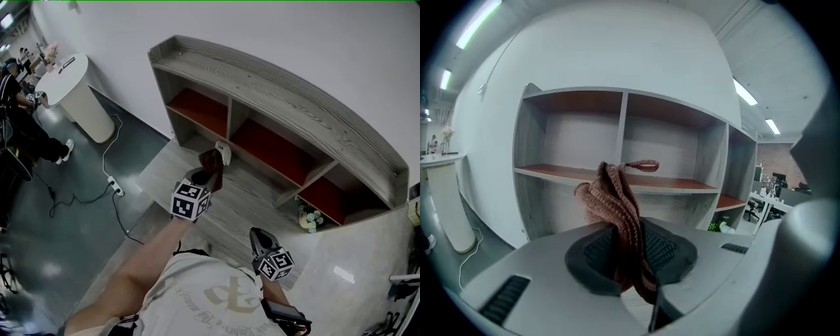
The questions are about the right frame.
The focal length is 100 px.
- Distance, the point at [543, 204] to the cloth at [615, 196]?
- Between the point at [543, 204] and the cloth at [615, 196], the distance is 16.7 inches.
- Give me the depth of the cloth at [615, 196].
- The z-distance from the camera to the cloth at [615, 196] is 3.6 inches.
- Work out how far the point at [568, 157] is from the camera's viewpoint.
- The range from the camera to the point at [568, 157] is 12.7 inches.
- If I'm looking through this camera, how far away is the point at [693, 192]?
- Relative to the camera, the point at [693, 192] sits at a depth of 9.1 inches.
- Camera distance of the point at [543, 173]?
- Looking through the camera, the point at [543, 173] is about 7.9 inches away.
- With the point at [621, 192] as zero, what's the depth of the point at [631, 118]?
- Along the optical axis, the point at [631, 118] is offset behind the point at [621, 192] by 9.2 inches.
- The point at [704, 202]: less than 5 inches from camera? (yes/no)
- No
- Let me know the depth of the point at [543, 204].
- The distance from the camera to the point at [543, 204] is 12.5 inches.
